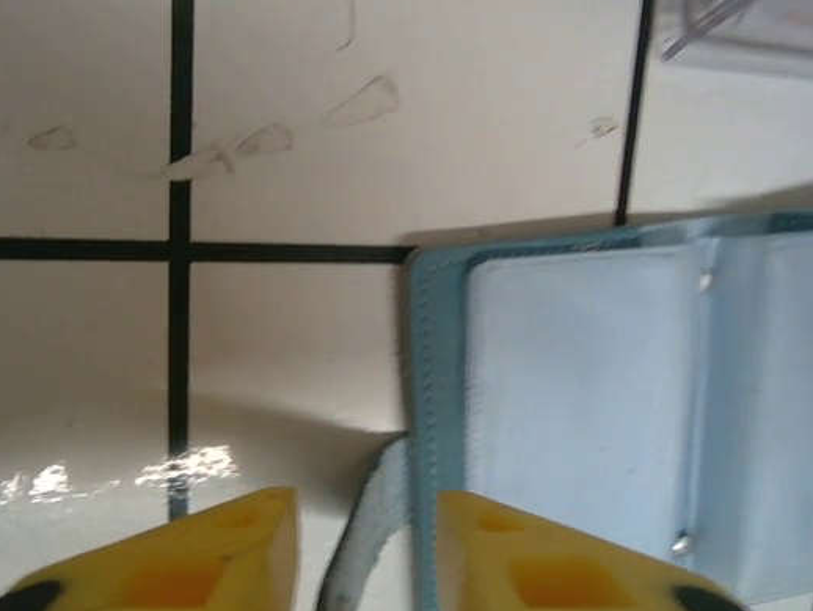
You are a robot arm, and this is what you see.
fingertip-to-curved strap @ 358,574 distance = 0.052m
